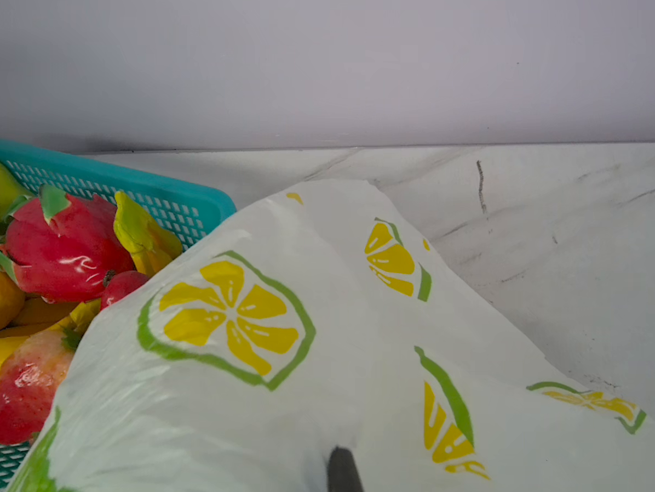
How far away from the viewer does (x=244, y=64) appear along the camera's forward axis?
41.9 centimetres

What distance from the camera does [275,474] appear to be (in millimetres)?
87

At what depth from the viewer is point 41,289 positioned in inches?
11.83

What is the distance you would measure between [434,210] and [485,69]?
145mm

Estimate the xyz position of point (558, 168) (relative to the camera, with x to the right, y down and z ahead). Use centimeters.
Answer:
(25.7, -8.0, 41.6)

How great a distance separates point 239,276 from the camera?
0.461ft

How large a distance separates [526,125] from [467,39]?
13.2 centimetres

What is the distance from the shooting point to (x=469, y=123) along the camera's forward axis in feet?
1.466

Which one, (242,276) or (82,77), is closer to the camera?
(242,276)

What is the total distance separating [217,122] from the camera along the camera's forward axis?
19.16 inches

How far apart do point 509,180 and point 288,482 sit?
0.410m

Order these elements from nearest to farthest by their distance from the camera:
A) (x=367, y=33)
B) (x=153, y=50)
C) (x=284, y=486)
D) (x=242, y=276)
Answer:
(x=284, y=486) < (x=242, y=276) < (x=367, y=33) < (x=153, y=50)

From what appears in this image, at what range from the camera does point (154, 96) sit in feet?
1.532

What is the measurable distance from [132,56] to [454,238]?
40.9 cm

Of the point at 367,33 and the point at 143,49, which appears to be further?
the point at 143,49

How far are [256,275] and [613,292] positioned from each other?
35.1cm

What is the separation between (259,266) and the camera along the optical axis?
5.87 inches

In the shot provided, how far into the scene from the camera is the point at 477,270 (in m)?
0.366

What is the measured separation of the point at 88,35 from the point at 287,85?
22.4 cm

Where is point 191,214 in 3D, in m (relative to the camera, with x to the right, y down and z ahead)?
(-0.124, -0.027, 0.336)

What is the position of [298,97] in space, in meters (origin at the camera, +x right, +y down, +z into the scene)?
(-0.035, -0.165, 0.445)

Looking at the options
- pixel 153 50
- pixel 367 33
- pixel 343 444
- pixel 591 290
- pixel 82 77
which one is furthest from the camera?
pixel 82 77

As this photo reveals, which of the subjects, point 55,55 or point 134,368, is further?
point 55,55
